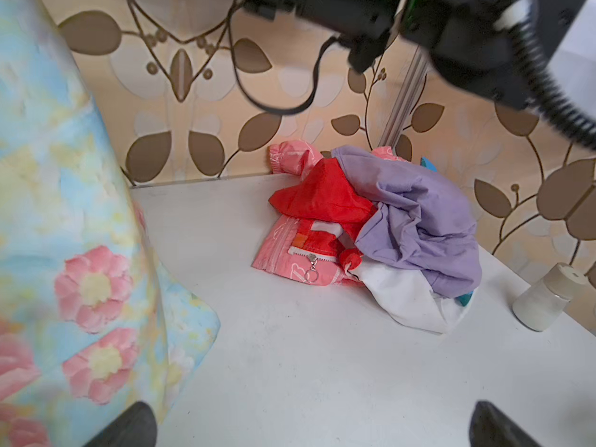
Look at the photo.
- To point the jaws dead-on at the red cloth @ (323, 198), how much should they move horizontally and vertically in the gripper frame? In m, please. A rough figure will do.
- Go 0.02 meters right and 0.09 meters down.
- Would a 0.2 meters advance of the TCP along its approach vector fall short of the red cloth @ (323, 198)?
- Yes
